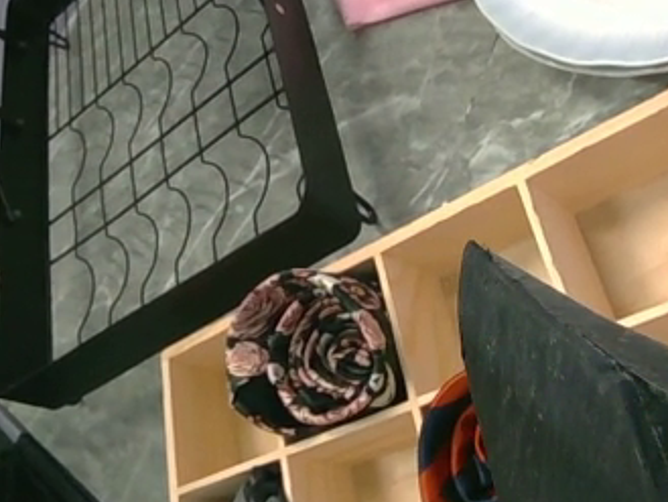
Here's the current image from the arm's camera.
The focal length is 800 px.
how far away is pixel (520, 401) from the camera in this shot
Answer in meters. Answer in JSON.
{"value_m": 0.117}

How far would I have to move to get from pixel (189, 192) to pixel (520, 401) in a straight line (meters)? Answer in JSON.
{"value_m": 0.442}

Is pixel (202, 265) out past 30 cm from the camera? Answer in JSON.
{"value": true}

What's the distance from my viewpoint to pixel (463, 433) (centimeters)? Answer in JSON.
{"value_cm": 32.9}

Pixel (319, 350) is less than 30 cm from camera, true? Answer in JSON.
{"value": false}

